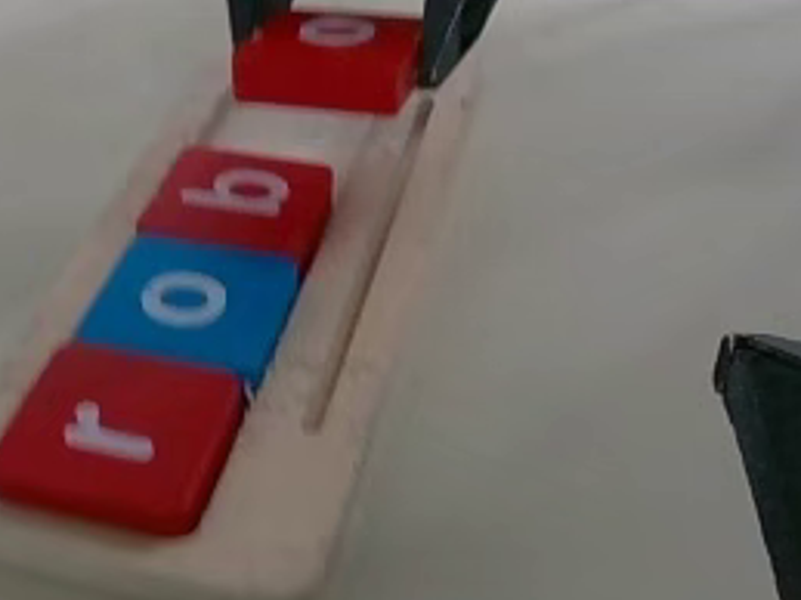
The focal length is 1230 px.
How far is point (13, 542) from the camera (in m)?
0.19
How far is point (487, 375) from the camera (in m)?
0.22
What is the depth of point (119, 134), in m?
0.29
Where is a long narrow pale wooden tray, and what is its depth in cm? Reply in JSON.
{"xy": [258, 564], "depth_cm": 18.2}
